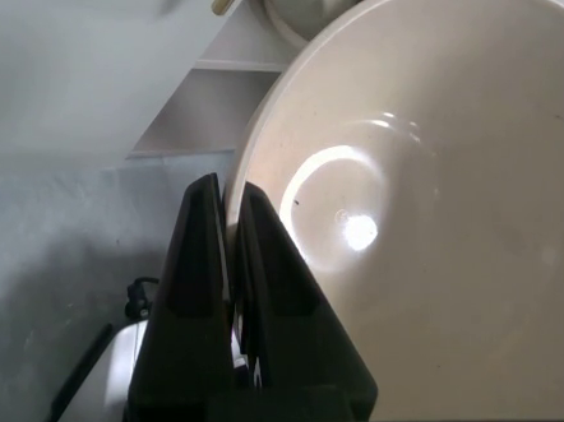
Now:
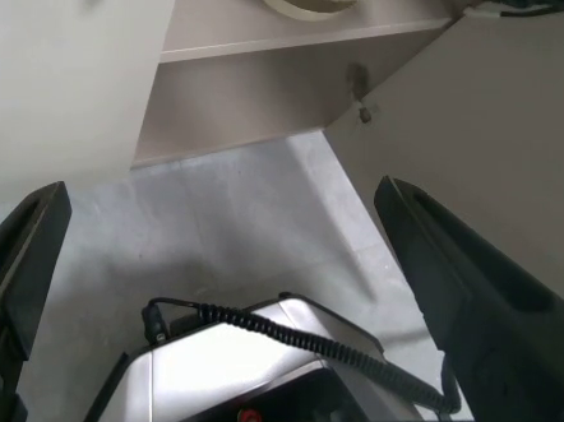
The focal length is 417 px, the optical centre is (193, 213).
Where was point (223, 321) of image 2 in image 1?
hidden
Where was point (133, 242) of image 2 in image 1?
[112, 228]
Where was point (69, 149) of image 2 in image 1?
[83, 131]
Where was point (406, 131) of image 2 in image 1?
hidden
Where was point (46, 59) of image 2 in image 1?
[105, 50]
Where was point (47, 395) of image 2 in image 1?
[15, 365]
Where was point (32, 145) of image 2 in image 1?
[54, 123]
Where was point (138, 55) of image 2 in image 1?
[178, 59]
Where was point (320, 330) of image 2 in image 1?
hidden
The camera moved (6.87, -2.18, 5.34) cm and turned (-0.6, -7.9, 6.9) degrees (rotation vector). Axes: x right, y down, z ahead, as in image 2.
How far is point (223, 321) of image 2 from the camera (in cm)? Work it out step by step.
Match in image 1: hidden, so can't triangulate
Depth by eye ≈ 51.8 cm
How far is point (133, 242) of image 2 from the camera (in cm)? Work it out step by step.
Match in image 1: (112, 228)
Lens distortion: small
Corrected for the turn = (112, 228) rotated by (0.6, 7.9, -6.9) degrees = (172, 229)
Parallax in x = 172 - 133 = 39 px
Pixels from centre = 172 - 193 = -21 px
Depth = (focal length × move right - pixels from centre × move ahead) / parallax = (417 × 6.87 - (-21) × 5.34) / 39 = (2864.79 - (-112.14)) / 39 = 2976.93 / 39 = 76.3 cm
